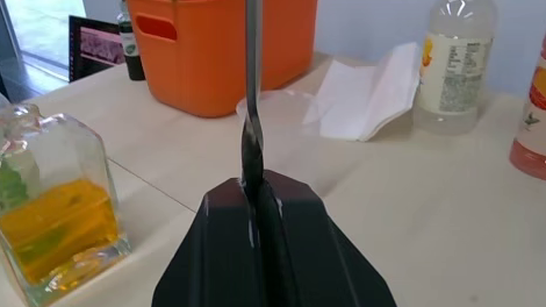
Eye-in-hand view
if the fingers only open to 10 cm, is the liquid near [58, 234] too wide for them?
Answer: no
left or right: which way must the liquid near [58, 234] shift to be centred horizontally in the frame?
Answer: right
